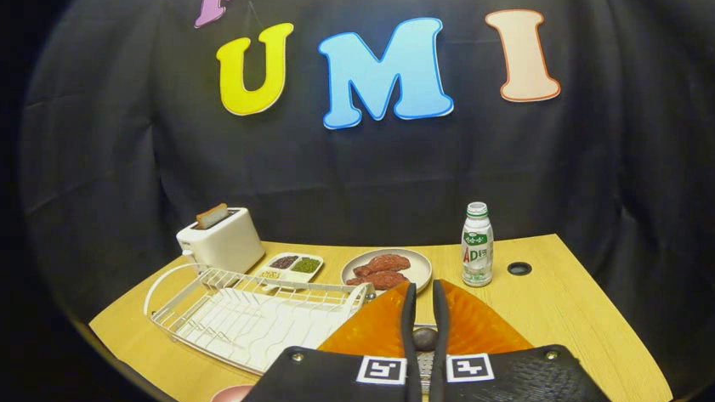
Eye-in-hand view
Depth estimate for the wood counter at (580, 331), please.
291 millimetres

Report the depth difference of pixel (294, 324) with respect to pixel (326, 363).
406 millimetres

Quick one: depth of pixel (190, 201)?
976 millimetres

What's the camera depth reading for pixel (490, 251)?
473 millimetres

Please compare pixel (207, 291) and pixel (238, 87) and say which is nearer to the camera.
pixel (207, 291)

What's the range from the camera to pixel (536, 124)?
550 millimetres

